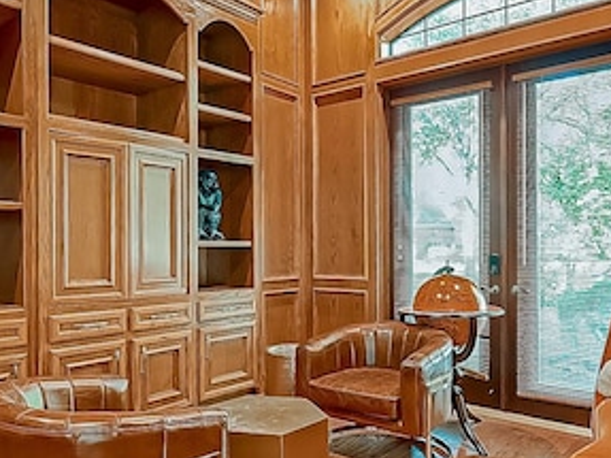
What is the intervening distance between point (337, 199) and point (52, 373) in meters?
2.66

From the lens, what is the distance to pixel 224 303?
443 cm

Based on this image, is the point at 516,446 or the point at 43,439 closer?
the point at 43,439

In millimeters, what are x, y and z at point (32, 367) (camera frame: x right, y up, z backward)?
(-1511, -770, -3235)

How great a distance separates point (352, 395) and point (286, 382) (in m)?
1.54

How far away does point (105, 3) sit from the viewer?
419cm

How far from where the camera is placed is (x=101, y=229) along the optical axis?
362cm

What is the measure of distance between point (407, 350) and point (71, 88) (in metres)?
2.77

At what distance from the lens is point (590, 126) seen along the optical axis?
154 inches

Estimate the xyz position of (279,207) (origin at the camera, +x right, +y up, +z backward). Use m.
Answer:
(-0.22, 0.17, -4.97)

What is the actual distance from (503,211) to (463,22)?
55.6 inches

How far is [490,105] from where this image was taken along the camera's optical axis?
4338 mm

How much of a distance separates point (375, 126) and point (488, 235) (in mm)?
1254

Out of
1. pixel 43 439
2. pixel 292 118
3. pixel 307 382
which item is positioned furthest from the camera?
pixel 292 118

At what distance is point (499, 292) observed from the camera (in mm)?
4227

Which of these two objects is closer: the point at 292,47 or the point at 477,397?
the point at 477,397

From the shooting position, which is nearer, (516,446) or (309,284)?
(516,446)

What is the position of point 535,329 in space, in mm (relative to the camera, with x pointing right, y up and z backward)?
(1556, -687, -4097)

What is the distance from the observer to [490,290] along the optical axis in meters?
4.26

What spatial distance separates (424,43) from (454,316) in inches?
89.9

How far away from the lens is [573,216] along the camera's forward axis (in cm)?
396

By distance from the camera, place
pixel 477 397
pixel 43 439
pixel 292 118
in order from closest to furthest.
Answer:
pixel 43 439 → pixel 477 397 → pixel 292 118

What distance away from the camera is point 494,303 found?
14.0 feet
